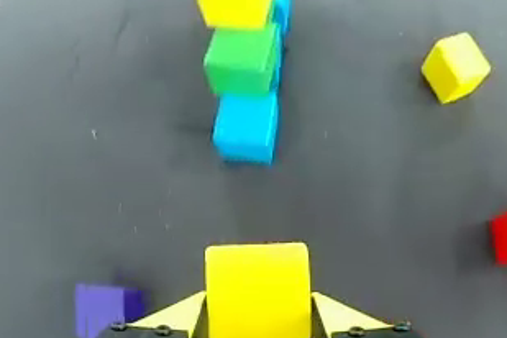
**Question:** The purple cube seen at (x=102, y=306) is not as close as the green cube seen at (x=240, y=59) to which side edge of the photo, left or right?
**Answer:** Right.

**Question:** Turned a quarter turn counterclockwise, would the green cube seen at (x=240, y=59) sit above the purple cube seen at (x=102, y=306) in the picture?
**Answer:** Yes.

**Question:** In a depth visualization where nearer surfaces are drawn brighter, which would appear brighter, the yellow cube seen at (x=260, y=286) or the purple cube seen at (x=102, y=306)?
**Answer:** The yellow cube.

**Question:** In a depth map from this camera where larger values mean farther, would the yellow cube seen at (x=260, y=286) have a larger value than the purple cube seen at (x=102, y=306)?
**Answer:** No.

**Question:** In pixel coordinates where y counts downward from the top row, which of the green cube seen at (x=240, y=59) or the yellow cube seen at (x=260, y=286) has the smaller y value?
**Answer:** The green cube.

